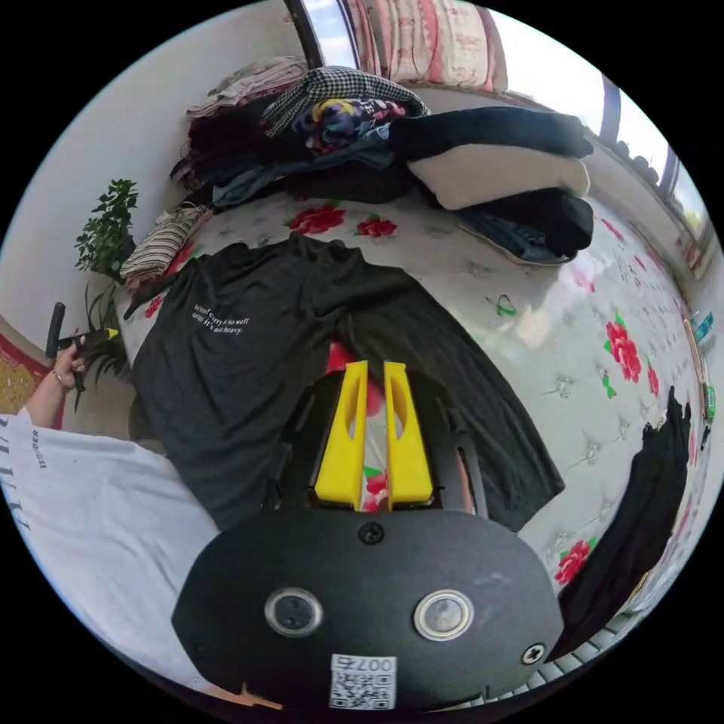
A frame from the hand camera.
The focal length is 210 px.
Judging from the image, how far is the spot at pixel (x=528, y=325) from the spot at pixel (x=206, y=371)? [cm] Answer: 69.3 cm
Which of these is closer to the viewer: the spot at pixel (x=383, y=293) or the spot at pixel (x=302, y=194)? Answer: the spot at pixel (x=383, y=293)
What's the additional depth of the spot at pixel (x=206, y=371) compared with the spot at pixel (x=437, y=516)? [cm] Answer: 35.1 cm
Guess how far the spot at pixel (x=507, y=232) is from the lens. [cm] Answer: 39.8 cm
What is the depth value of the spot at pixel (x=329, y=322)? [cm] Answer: 39.1 cm
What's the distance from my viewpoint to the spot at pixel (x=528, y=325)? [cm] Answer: 34.7 cm
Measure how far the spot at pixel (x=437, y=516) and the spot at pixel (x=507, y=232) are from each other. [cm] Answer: 63.5 cm
